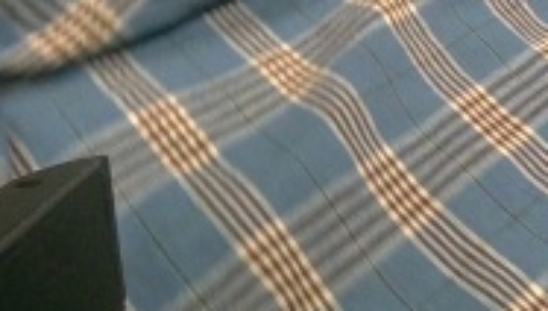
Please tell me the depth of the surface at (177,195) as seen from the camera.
about 14.8 cm
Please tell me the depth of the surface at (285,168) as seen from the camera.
about 15.1 cm
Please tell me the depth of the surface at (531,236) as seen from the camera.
about 13.8 cm
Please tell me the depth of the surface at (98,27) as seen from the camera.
about 17.6 cm
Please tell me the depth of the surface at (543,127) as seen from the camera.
about 15.4 cm
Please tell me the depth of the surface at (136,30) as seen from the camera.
about 17.4 cm
